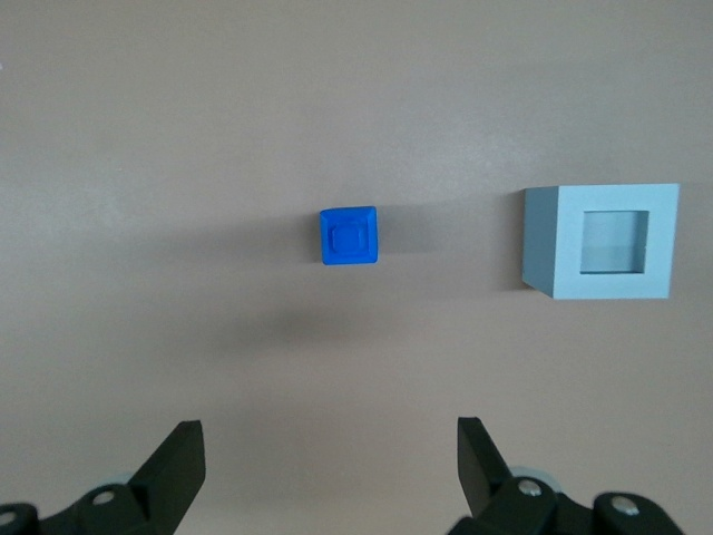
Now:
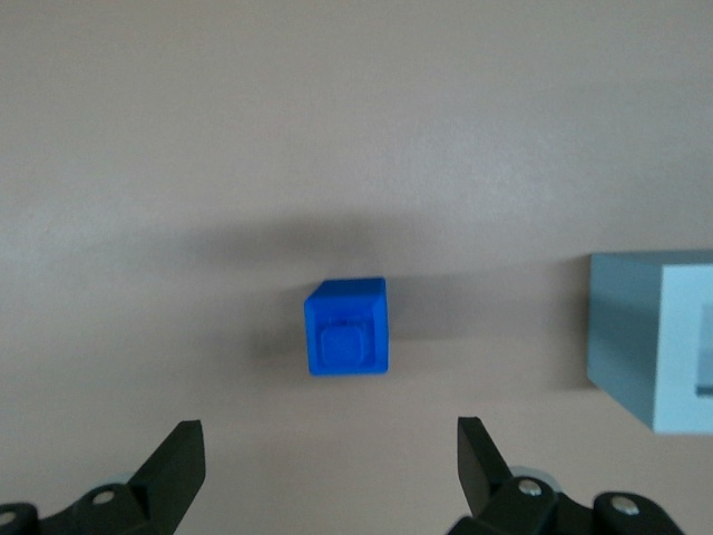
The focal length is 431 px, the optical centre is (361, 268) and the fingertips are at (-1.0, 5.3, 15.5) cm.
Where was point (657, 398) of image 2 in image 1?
[555, 277]
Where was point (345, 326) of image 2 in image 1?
[349, 225]
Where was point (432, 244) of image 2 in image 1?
[410, 182]
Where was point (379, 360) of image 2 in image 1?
[371, 251]
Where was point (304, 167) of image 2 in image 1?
[317, 123]
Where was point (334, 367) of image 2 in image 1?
[342, 253]
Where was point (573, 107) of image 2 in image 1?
[513, 81]
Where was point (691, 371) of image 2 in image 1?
[577, 259]
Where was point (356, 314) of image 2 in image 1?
[355, 220]
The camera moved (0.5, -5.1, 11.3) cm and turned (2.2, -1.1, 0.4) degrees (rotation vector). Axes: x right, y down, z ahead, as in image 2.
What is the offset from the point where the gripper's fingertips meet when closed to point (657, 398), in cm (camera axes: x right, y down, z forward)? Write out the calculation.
Same point in image 1: (555, 277)
Lens distortion: small
With the camera's turn undone = (555, 277) rotated by (-2.2, 1.1, -0.4) degrees = (565, 292)
Parallax in y = 292 - 398 = -106 px
Pixels from centre = 292 - 268 = 24 px
Depth = (focal length · move down - pixels from centre · move ahead) / parallax = (431 · (-5.1) - 24 · 11.3) / (-106) = (-2198.1 - 271.2) / (-106) = -2469.3 / (-106) = 23.3 cm
Right of the camera ≈ 16.2 cm
Down from the camera ≈ 7.1 cm
From the fingertips = (right, down, depth) - fingertips = (16.2, 7.1, 23.3) - (-1.0, 5.3, 15.5) = (17.2, 1.8, 7.8) cm
Is that point where the fingertips would close? no
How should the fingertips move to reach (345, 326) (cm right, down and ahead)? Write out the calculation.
Same point in image 1: (349, 225)
Lens distortion: small
With the camera's turn undone = (349, 225) rotated by (-2.2, 1.1, -0.4) degrees = (357, 242)
Parallax in y = 242 - 326 = -84 px
Pixels from centre = 242 - 268 = -26 px
Depth = (focal length · move down - pixels from centre · move ahead) / parallax = (431 · (-5.1) - (-26) · 11.3) / (-84) = (-2198.1 - (-293.8)) / (-84) = -1904.3 / (-84) = 22.7 cm
Right of the camera = (x - centre x) · depth / focal length = (345 - 361) · 22.7 / 431 = -0.8 cm
Down from the camera = (y - centre y) · depth / focal length = (326 - 268) · 22.7 / 431 = 3.1 cm
From the fingertips = (right, down, depth) - fingertips = (-0.8, 3.1, 22.7) - (-1.0, 5.3, 15.5) = (0.2, -2.2, 7.2) cm
Is that point where the fingertips would close? no
